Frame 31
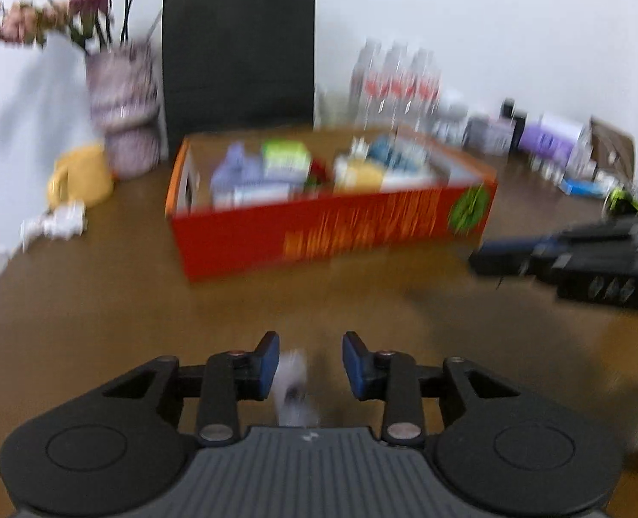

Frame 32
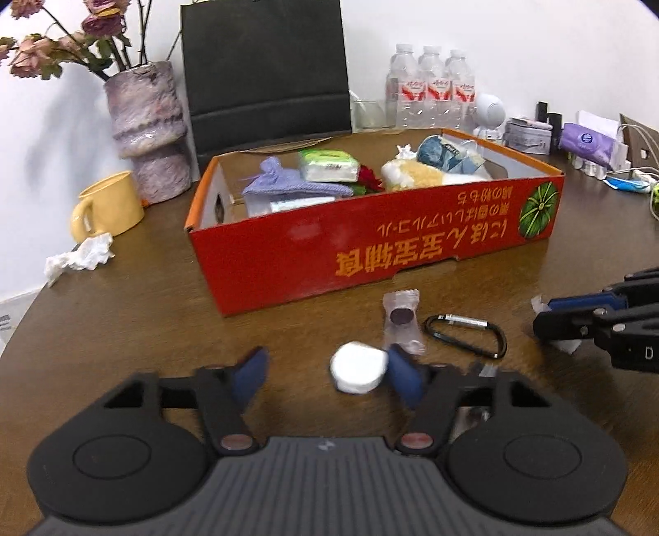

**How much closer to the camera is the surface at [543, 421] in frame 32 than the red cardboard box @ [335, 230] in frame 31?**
21.5 centimeters

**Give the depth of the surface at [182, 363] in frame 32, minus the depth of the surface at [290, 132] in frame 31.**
-24.8 centimeters

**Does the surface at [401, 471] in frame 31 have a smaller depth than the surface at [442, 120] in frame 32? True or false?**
true

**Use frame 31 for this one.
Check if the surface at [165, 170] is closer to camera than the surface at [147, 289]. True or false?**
false

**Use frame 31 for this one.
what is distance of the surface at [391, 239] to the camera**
29.8 centimeters

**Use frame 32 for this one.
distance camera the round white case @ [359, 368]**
15.0 centimeters

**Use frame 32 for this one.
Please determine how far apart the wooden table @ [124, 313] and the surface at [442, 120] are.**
62.9 centimeters

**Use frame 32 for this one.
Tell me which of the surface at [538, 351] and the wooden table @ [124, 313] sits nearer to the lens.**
the surface at [538, 351]

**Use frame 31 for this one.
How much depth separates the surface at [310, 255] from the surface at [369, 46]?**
25.4 centimeters

